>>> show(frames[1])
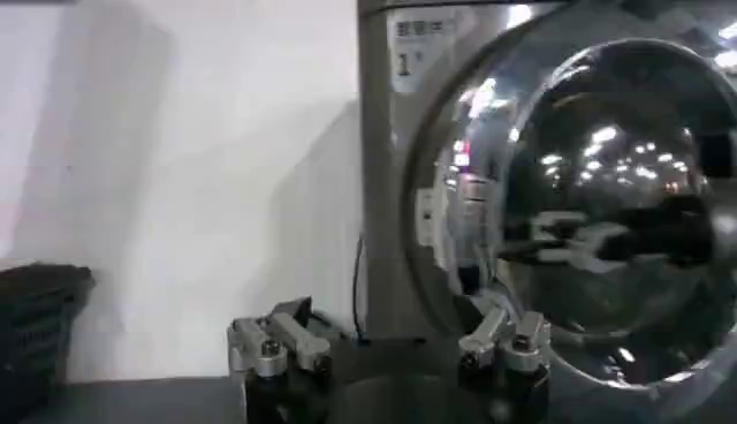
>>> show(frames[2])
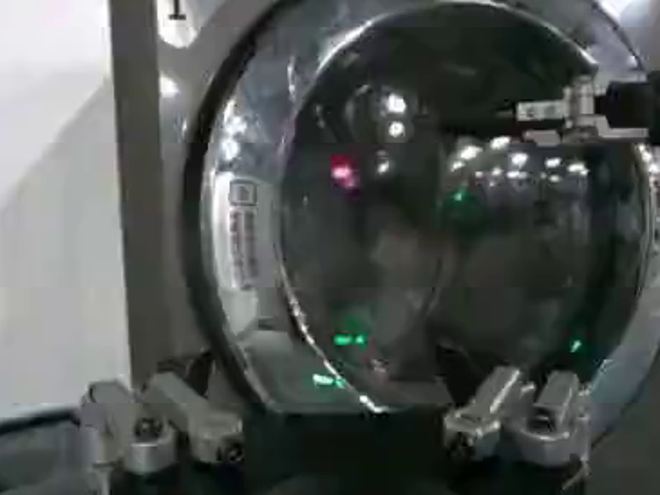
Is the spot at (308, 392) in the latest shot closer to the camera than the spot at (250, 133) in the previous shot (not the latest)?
Yes
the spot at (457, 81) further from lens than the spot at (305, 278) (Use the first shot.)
No
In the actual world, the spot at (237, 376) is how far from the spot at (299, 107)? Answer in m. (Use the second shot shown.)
0.3
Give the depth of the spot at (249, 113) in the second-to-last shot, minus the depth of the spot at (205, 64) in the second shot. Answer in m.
0.8
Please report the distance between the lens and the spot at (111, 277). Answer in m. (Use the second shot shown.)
1.3
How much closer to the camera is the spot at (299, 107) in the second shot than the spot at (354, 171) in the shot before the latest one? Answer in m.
0.8
